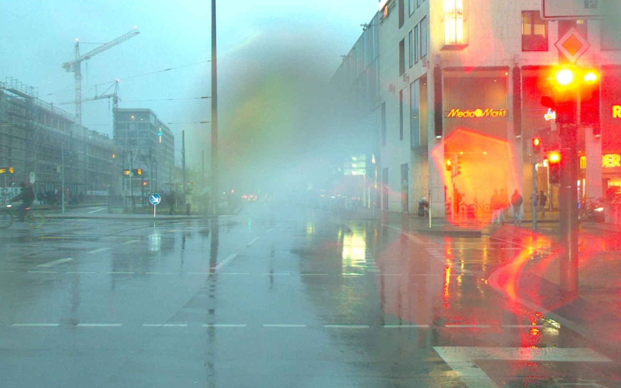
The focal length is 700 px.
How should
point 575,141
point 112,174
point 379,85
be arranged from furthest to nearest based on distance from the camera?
1. point 379,85
2. point 575,141
3. point 112,174

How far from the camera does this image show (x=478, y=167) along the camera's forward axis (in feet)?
169

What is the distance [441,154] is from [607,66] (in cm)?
1200

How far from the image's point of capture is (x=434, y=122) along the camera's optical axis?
45395 mm

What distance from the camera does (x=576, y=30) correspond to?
1072cm

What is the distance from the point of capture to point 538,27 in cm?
1081

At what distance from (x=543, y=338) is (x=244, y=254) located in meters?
9.71

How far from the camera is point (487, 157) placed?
51.6 meters

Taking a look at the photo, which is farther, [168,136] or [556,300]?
[168,136]

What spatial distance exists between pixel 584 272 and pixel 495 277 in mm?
1717

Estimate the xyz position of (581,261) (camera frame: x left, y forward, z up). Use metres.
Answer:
(-5.91, 15.34, -1.39)

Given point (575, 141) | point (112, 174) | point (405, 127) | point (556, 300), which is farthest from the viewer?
point (405, 127)

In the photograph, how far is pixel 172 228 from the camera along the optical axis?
39080mm

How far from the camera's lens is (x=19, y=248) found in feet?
89.2

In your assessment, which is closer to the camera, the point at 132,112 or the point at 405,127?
the point at 132,112

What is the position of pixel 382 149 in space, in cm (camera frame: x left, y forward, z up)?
(-637, 6231, 380)

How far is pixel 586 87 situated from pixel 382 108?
20.0 metres

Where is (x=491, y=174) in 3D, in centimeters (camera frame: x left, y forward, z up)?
(-1333, 5165, 140)

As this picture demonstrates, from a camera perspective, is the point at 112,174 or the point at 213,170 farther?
the point at 213,170

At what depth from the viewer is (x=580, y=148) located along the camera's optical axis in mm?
49209

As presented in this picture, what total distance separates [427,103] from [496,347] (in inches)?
1580

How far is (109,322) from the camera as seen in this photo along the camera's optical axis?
7983mm

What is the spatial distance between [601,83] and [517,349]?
4286 centimetres
